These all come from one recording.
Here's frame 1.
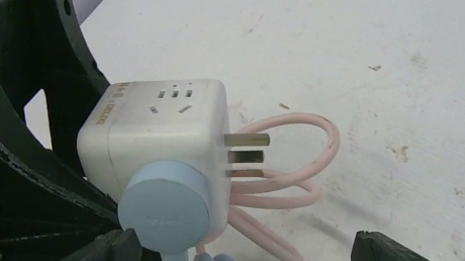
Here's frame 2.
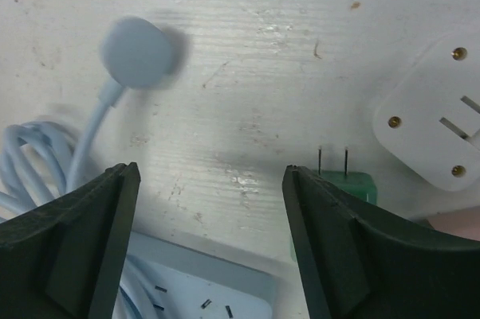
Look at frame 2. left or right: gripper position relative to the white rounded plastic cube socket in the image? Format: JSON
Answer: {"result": "left"}
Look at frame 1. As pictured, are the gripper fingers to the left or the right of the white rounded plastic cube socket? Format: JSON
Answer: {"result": "right"}
